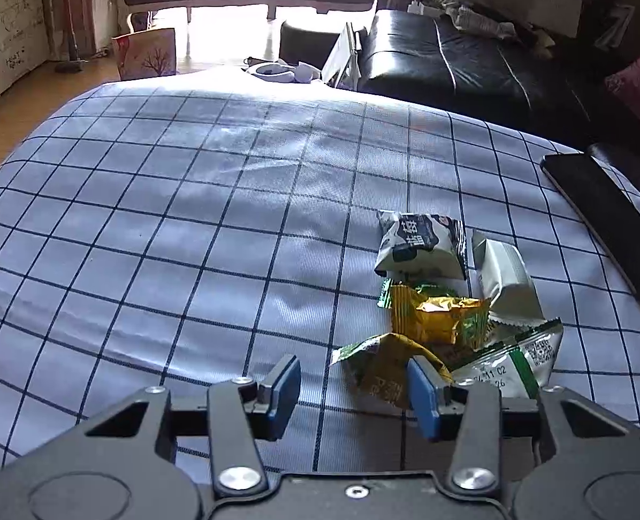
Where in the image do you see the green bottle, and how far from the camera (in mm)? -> Not in this picture.
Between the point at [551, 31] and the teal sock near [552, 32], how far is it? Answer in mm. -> Not in this picture.
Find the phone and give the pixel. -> [611, 221]
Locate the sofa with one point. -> [483, 60]
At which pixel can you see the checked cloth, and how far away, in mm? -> [189, 237], 241 millimeters
